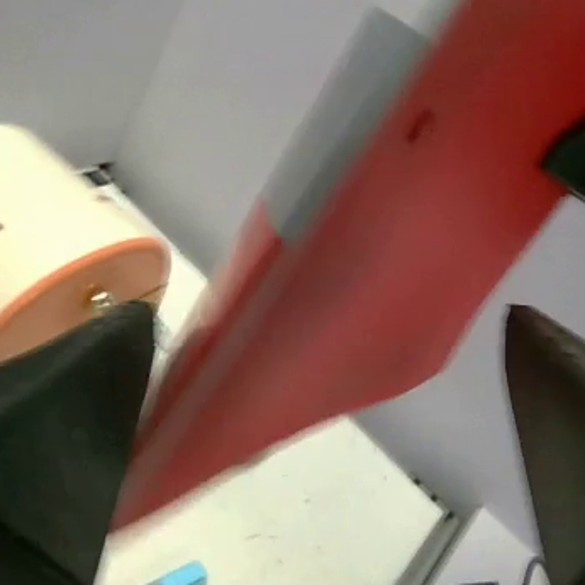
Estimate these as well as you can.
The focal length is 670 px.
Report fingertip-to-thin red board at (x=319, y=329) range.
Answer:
About 5.7 centimeters
